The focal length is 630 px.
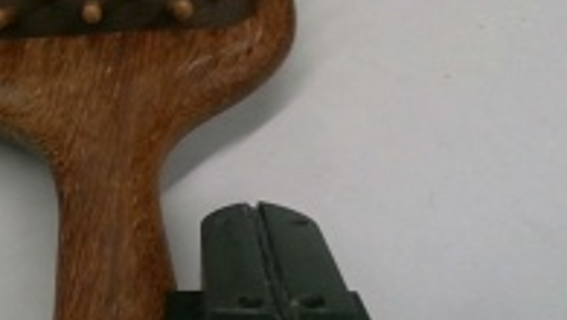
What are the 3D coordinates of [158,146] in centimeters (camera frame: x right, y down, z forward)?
(-2.0, -0.2, 9.7)

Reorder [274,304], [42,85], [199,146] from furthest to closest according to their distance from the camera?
[199,146] → [42,85] → [274,304]

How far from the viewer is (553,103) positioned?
6.02 inches

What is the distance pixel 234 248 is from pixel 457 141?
0.241ft

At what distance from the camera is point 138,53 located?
0.341 ft

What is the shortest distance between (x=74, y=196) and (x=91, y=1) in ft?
0.11

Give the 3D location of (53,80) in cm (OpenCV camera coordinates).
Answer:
(-3.7, -1.3, 9.9)

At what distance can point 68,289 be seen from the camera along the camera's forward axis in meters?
0.08

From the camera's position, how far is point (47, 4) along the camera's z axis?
0.10 m

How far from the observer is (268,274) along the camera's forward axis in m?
0.08

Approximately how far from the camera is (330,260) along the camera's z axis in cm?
8.5

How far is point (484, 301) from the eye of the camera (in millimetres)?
122

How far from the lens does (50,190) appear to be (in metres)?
0.12

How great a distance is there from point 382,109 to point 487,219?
32mm

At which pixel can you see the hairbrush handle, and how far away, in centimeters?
(109, 295), 8.3 centimeters

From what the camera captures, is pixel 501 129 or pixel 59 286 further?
pixel 501 129

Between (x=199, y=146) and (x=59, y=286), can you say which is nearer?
(x=59, y=286)

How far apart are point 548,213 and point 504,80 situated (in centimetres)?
3.4
